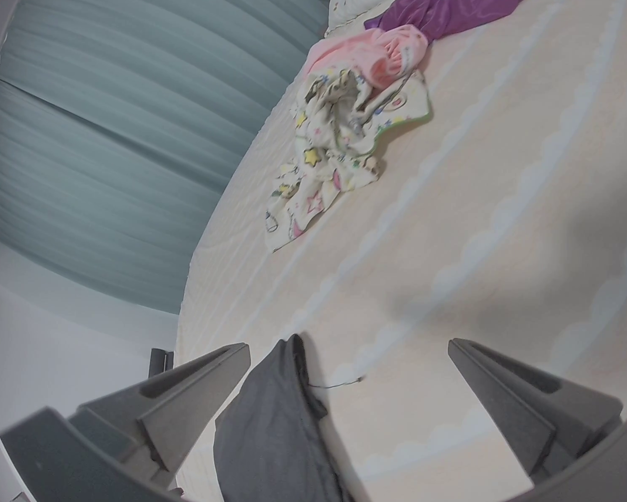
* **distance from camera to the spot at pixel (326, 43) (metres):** 0.274
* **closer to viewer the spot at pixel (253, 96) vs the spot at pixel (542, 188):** spot at pixel (542, 188)
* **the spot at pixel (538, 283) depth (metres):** 0.078
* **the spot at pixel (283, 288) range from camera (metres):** 0.287
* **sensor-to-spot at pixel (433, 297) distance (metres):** 0.128
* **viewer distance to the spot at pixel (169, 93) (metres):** 1.040
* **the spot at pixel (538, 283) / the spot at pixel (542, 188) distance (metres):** 0.058
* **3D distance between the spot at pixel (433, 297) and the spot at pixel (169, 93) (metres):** 1.676
